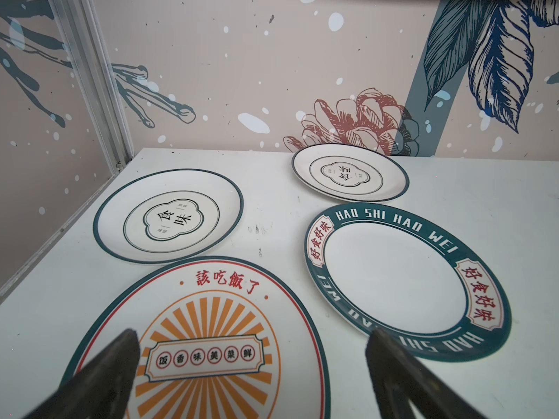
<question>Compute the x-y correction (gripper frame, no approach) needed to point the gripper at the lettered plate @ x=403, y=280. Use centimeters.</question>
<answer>right 15.4; down 8.4</answer>
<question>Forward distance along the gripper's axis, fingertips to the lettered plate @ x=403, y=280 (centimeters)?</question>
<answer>11.9</answer>
